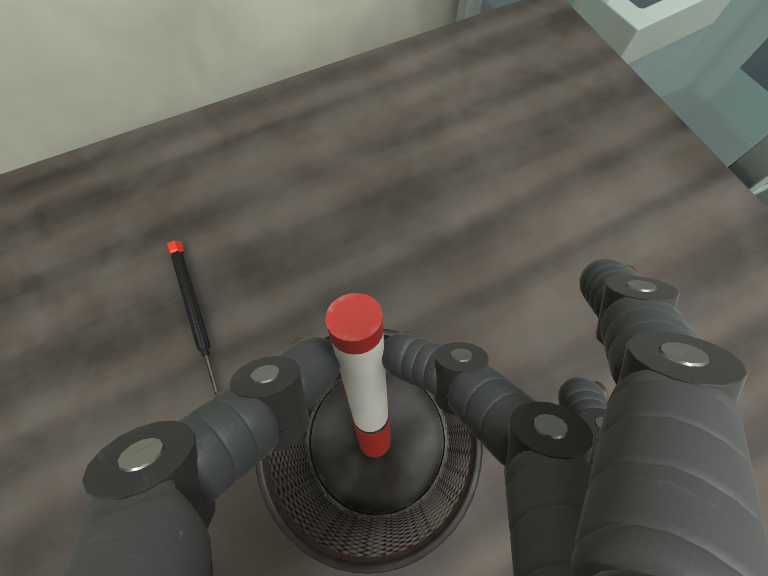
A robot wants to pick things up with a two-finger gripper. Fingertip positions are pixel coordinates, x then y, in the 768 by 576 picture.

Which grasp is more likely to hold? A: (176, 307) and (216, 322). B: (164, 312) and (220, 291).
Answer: B

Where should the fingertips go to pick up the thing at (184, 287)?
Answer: [[173, 323], [218, 305]]

